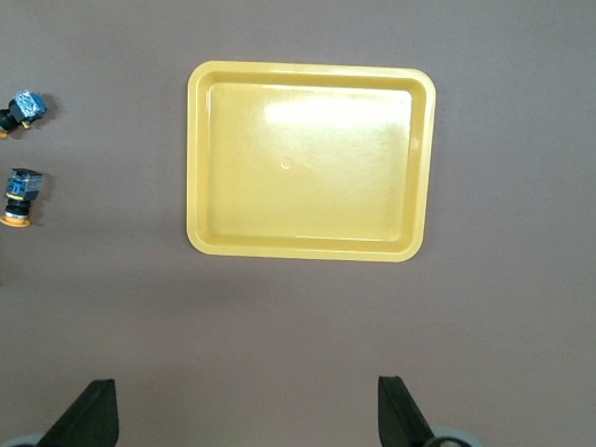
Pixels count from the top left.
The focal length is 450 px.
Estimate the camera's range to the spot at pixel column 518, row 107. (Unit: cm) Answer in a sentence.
Seen from the camera, the spot at pixel column 518, row 107 lies at a depth of 63.2 cm.
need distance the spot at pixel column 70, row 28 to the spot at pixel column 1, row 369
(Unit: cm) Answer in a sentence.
The distance from the spot at pixel column 70, row 28 to the spot at pixel column 1, row 369 is 53.2 cm.
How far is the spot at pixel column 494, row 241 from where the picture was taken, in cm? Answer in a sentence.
In this image, the depth of the spot at pixel column 494, row 241 is roughly 66.2 cm.
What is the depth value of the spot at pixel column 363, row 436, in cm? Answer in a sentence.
Along the camera's viewing axis, the spot at pixel column 363, row 436 is 70.7 cm out.
